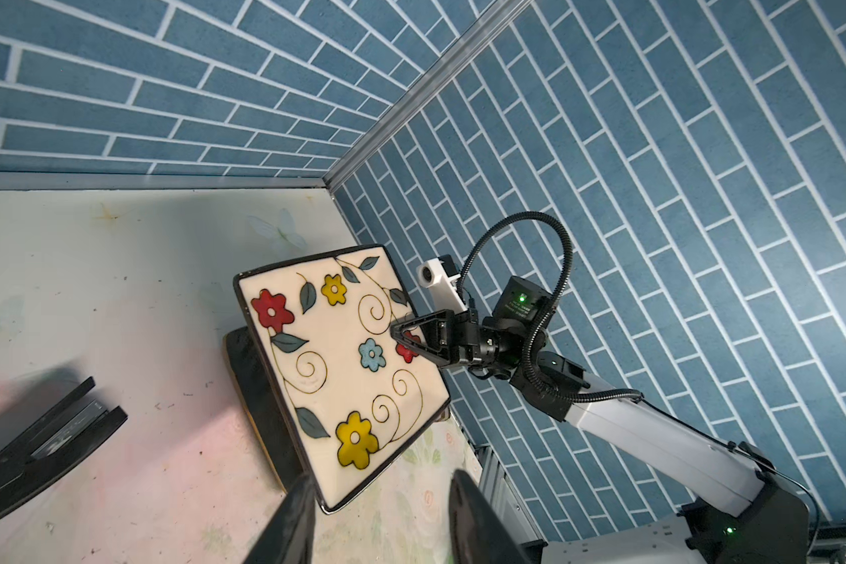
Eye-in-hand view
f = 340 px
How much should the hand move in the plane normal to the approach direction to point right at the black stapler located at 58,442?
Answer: left: 25.8 centimeters; down: 13.5 centimeters
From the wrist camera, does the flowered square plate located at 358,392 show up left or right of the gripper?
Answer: left
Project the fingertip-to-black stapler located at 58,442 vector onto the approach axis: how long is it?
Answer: 12.3 centimeters
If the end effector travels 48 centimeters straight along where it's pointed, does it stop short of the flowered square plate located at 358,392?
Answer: no
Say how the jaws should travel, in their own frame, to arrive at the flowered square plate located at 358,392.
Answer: left: 2.6 centimeters; down: 16.7 centimeters; forward: 20.8 centimeters
